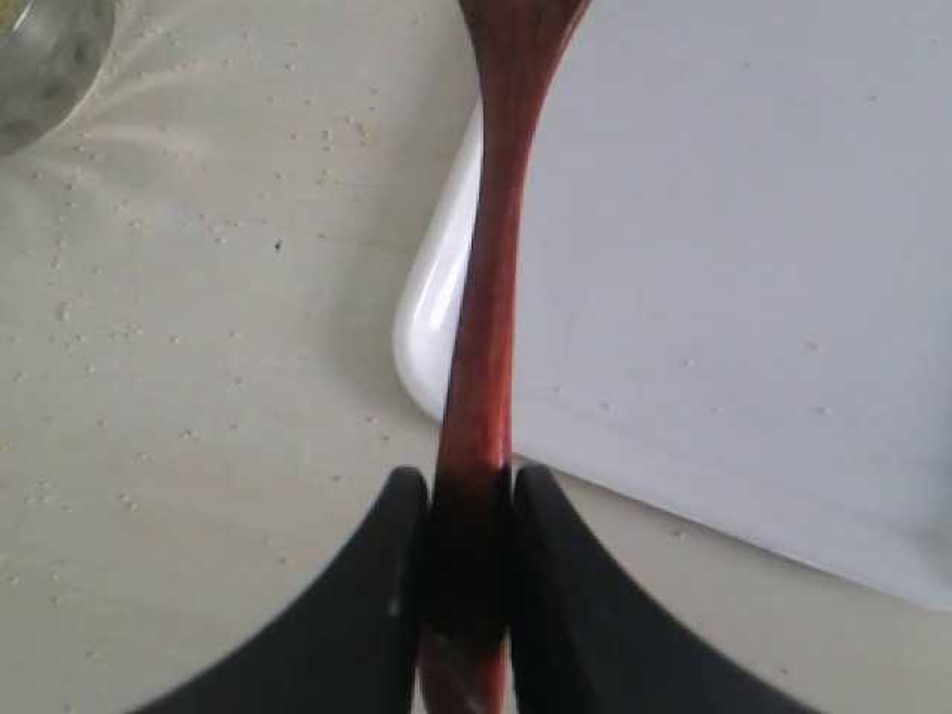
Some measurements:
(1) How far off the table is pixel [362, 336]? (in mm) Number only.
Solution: 0
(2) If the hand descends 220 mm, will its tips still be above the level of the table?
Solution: nope
